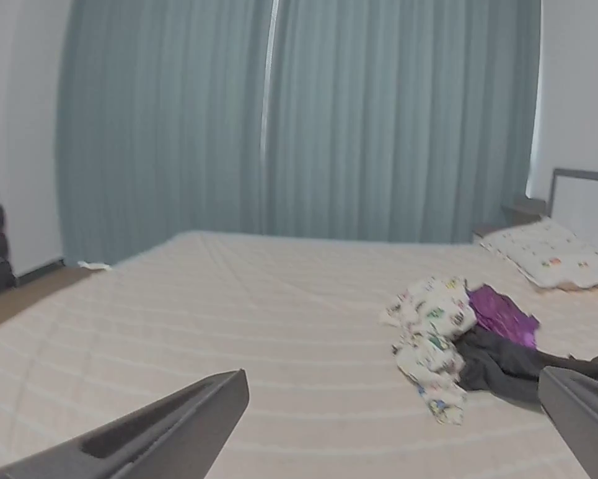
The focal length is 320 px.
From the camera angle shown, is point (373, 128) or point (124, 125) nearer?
point (373, 128)

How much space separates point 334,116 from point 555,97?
1327 millimetres

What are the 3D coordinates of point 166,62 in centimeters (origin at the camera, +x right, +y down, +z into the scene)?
(-90.6, -109.9, 191.1)

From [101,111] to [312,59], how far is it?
150.0 cm

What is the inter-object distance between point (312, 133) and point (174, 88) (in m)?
0.947

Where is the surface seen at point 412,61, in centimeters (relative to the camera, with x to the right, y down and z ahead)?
(62.2, -105.3, 164.3)

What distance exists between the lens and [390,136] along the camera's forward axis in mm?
1778

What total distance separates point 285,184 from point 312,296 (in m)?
1.093

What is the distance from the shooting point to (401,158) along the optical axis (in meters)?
1.801

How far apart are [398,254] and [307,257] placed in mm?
421

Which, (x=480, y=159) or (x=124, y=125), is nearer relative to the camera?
(x=480, y=159)

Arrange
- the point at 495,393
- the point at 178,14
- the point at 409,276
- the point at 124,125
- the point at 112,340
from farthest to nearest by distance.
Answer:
the point at 124,125 > the point at 178,14 > the point at 409,276 > the point at 112,340 > the point at 495,393

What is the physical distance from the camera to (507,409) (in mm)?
462

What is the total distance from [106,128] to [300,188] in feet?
4.726

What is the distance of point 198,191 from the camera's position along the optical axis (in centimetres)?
207.7

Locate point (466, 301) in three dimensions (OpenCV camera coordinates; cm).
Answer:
(40.0, 16.0, 70.7)

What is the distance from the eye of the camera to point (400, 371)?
2.036 ft

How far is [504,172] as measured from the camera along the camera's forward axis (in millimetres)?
1720

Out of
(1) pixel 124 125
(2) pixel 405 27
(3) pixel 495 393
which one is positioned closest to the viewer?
(3) pixel 495 393

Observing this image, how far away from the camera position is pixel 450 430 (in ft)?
1.470

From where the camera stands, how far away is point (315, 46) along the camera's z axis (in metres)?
1.725

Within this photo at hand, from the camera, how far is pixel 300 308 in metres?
0.923

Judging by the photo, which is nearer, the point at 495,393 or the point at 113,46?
the point at 495,393
